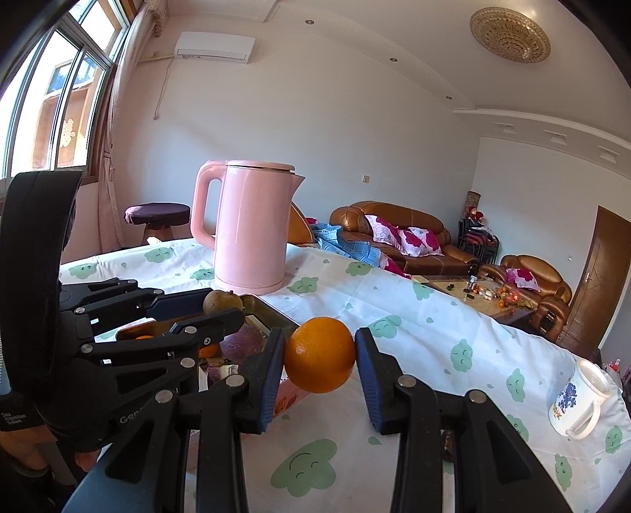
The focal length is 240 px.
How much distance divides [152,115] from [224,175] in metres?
2.318

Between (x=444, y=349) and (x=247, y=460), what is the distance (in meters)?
0.331

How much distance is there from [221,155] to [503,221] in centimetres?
433.2

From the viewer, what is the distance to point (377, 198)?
3.009m

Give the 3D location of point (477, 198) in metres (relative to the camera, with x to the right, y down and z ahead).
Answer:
(2.971, -1.375, 3.672)

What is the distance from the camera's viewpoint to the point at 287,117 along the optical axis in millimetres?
2176

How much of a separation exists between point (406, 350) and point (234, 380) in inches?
12.51

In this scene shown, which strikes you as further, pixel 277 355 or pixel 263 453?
pixel 263 453

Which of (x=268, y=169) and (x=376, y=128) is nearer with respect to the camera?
(x=268, y=169)

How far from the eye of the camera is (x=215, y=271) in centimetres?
42.9

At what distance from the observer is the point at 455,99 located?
258.0cm

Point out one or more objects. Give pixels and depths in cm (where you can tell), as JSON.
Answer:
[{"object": "brownish fruit", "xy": [222, 301], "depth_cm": 15.7}, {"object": "tray", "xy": [272, 312], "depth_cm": 30.5}, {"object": "white mug", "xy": [580, 399]}]

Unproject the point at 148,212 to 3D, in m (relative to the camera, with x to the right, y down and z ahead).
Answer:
(-1.369, -0.478, 1.560)

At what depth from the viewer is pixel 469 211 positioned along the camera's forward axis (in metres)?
3.564

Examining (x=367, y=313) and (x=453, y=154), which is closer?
(x=367, y=313)

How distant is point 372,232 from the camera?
98.50 inches

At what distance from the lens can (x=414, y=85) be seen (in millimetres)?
2531

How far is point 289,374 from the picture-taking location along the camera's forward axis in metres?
0.110
